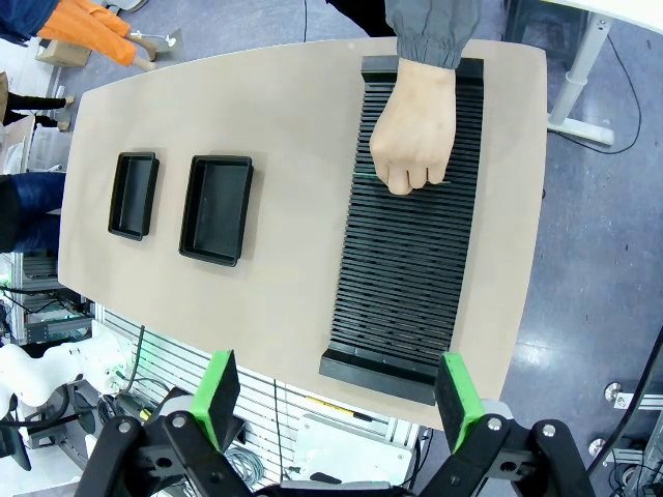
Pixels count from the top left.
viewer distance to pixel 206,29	1.770 metres
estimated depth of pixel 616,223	1.093 metres
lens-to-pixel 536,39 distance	1.148 metres
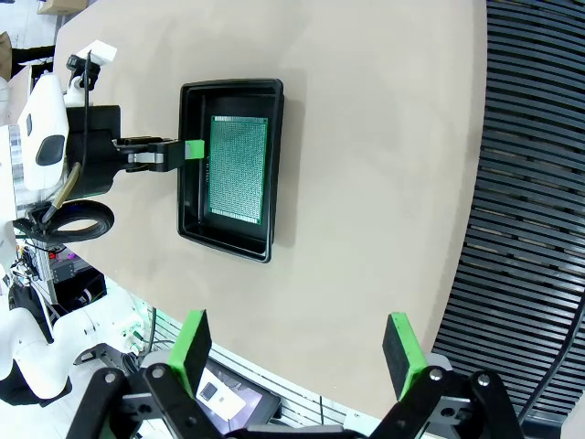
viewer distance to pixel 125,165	0.291 metres
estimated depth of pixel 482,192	0.228 metres
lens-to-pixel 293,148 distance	0.331 metres
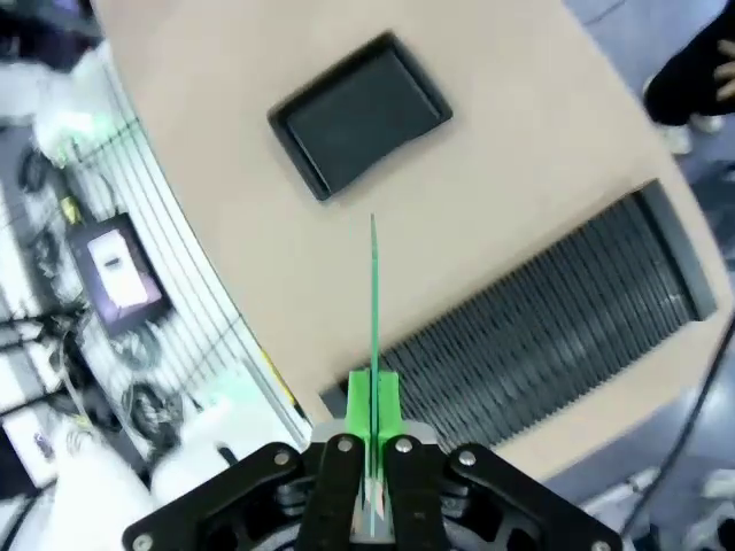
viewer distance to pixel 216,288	0.711 metres
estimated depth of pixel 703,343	0.416 metres
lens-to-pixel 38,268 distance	0.796 metres
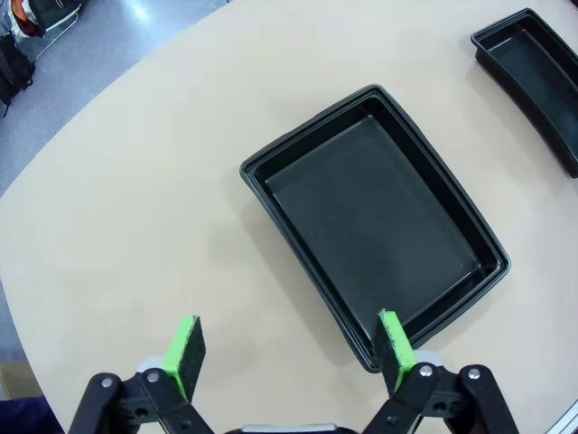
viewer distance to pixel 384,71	0.283 metres
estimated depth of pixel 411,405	0.077 metres
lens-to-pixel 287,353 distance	0.250 metres
